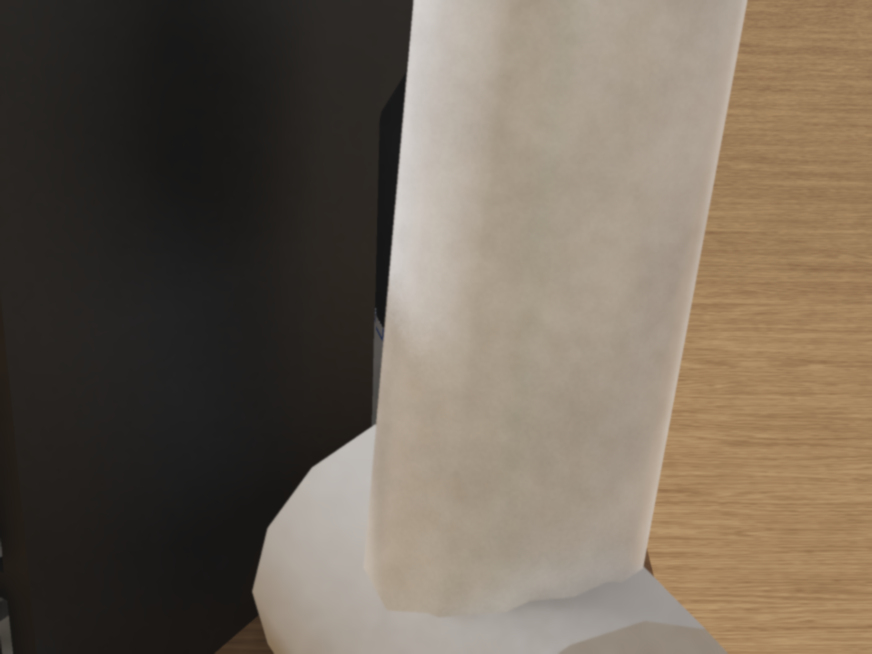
Distance of the surface at (x=57, y=596) from the lens, in cm?
It's roughly 61.3 cm from the lens.
Quick one: depth of the surface at (x=297, y=589), in cm?
46.9 cm.
Identify the one closer to the camera: the surface at (x=647, y=609) or the surface at (x=246, y=329).
The surface at (x=647, y=609), I think.
Please report the distance between the lens and the surface at (x=227, y=596). [cm]
Close to 71.4 cm.
Now determine: the surface at (x=26, y=326) or the surface at (x=336, y=272), which is farther from the camera?
I think the surface at (x=336, y=272).
If you stretched a string from the surface at (x=336, y=272) straight to the surface at (x=647, y=609), how long would it be, in cm?
About 31.5 cm.
